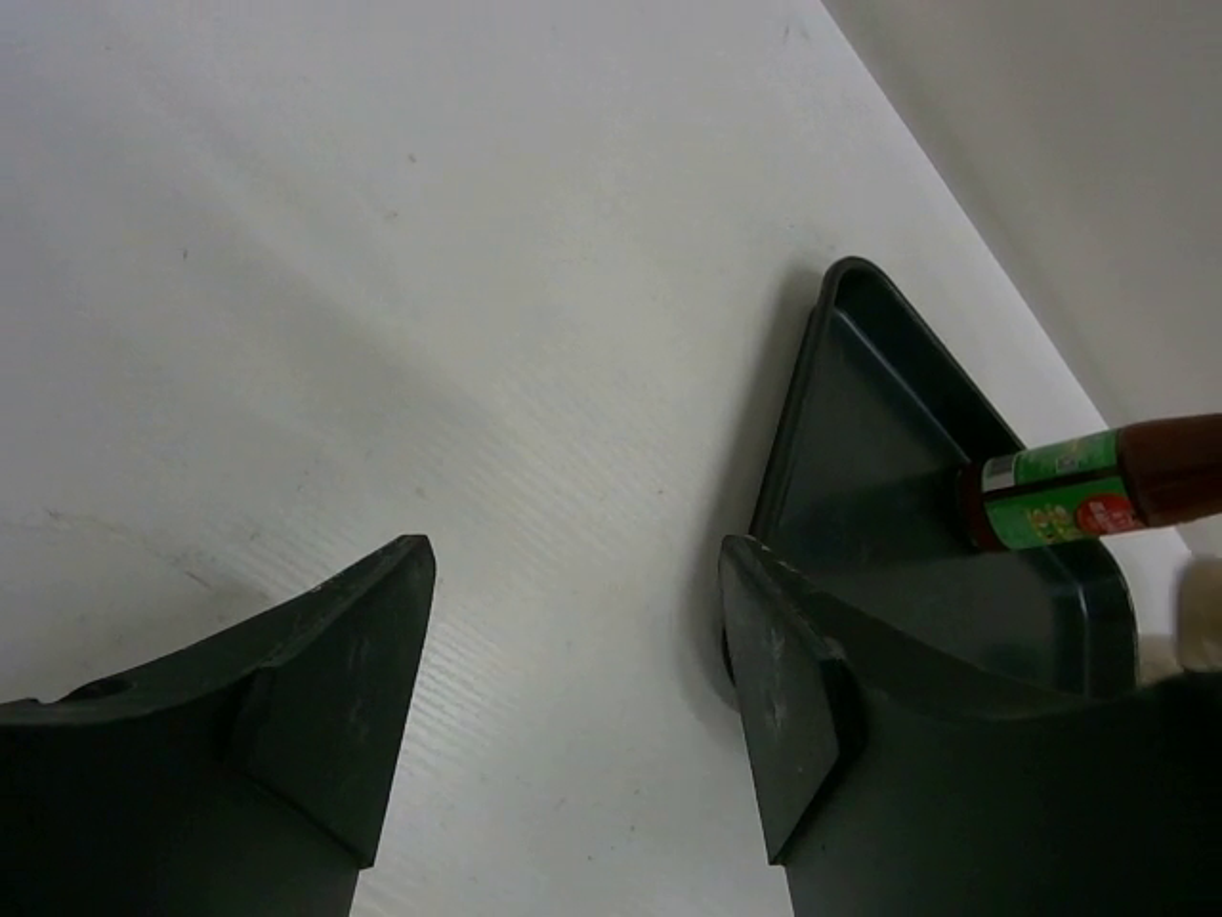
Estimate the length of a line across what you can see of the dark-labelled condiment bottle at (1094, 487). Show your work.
Actual size ≈ 4.9 cm
Edge pixels: (1086, 435), (1102, 533)
Size in the image = √((1102 − 1086)² + (533 − 435)²) = 99 px
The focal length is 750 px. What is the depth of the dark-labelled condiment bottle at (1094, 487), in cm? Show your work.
Depth = focal length × actual size / size in the image = 750 × 4.9 / 99 = 37.1 cm
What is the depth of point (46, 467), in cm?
16.0
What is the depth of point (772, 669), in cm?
10.6
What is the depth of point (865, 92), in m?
0.471
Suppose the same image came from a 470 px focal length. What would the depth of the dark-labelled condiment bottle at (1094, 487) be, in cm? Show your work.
Depth = focal length × actual size / size in the image = 470 × 4.9 / 99 = 23.3 cm
